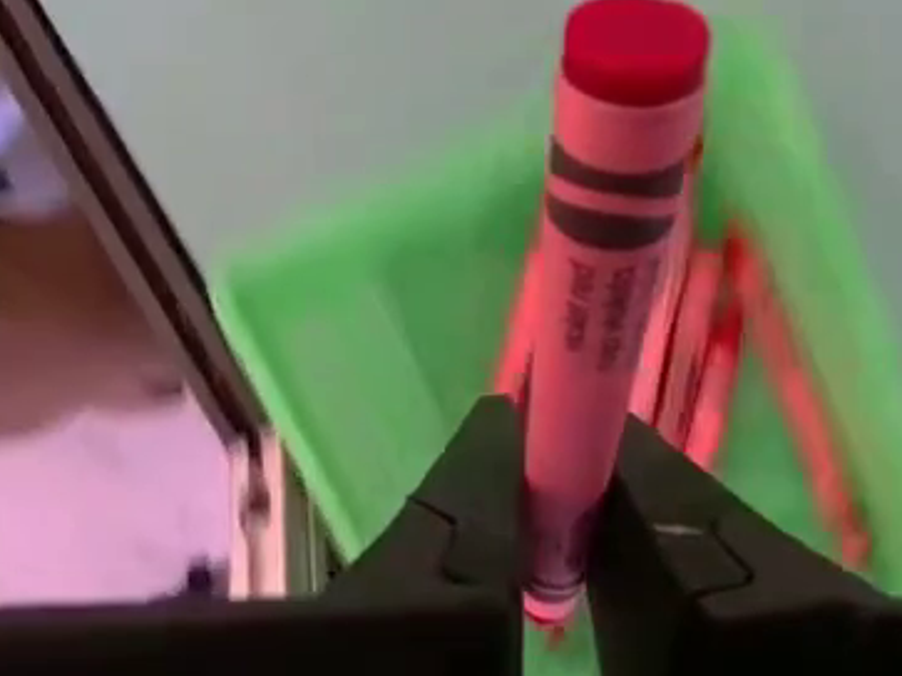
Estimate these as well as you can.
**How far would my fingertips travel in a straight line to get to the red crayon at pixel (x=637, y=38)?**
Roughly 0.068m

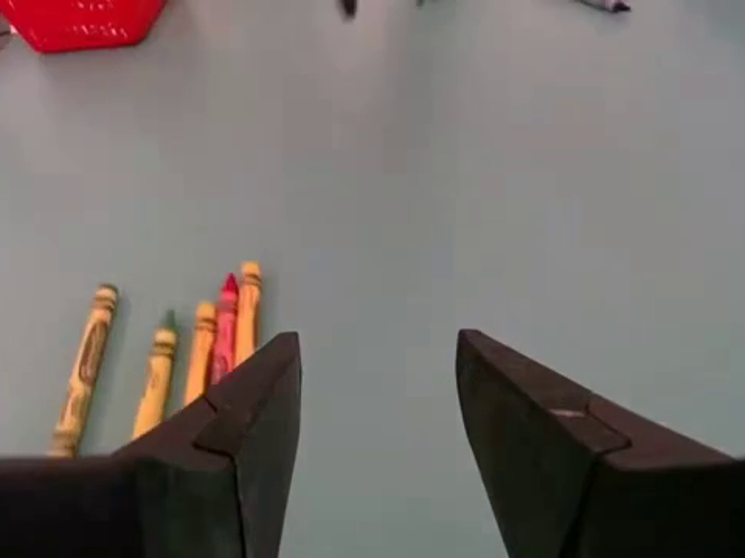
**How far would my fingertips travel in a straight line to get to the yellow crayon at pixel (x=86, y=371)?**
Roughly 0.137m

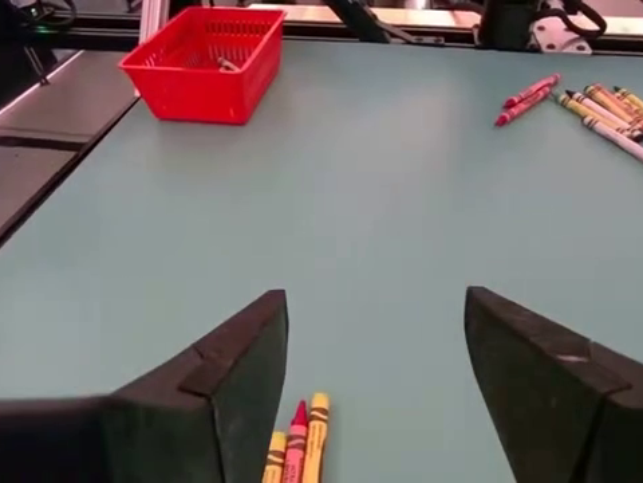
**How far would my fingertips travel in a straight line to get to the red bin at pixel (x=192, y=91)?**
Roughly 0.324m

